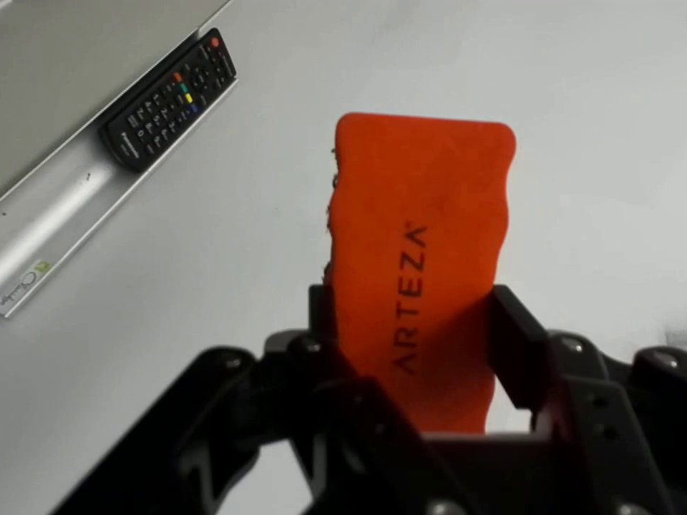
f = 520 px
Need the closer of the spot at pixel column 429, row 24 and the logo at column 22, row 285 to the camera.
The logo at column 22, row 285
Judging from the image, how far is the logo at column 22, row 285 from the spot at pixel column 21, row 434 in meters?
0.108 m
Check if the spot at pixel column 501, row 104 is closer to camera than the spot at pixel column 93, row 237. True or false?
False
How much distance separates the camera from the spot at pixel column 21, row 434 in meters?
0.342 m
